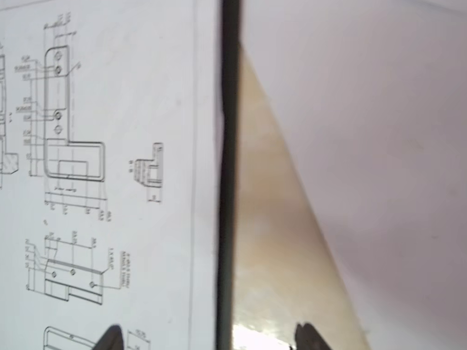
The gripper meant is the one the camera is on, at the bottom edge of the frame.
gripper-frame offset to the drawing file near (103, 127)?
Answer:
left by 5.5 cm, up by 2.9 cm and forward by 9.8 cm
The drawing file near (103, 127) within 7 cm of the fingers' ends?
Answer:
no
